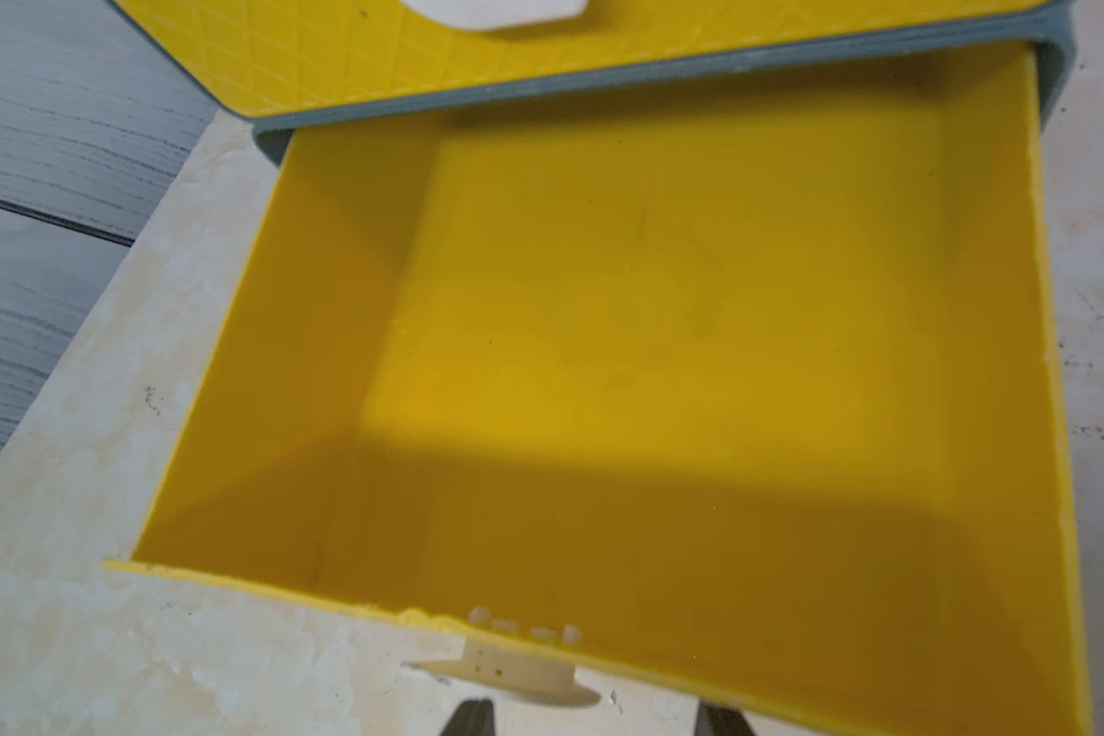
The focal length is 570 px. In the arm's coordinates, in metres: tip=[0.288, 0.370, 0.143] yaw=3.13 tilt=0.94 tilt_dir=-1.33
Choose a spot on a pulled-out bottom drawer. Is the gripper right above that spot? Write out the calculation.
Pulled-out bottom drawer: pixel (675, 304)
Going straight down, the gripper lands at: (715, 684)
Error right in the image: about 0.010 m, ignoring height (the point only appears left of the landing spot because of the viewpoint)
Error up in the image: about 0.087 m
Image right, in the arm's axes = (cos(yaw), sin(yaw)) = (cos(3.13), sin(3.13)) = (-1.000, 0.012)
Image up, in the arm's axes = (-sin(yaw), cos(yaw)) = (-0.012, -1.000)
Move = error right * image right + error up * image up = 0.010 * (-1.000, 0.012) + 0.087 * (-0.012, -1.000) = (-0.011, -0.087) m
New position = tip + move = (0.288, 0.370) + (-0.011, -0.087) = (0.277, 0.283) m
Length of the move = sqrt((-0.011)^2 + (-0.087)^2) = 0.088 m
Lined up (within 0.02 m)? 0.088 >= 0.02, so no
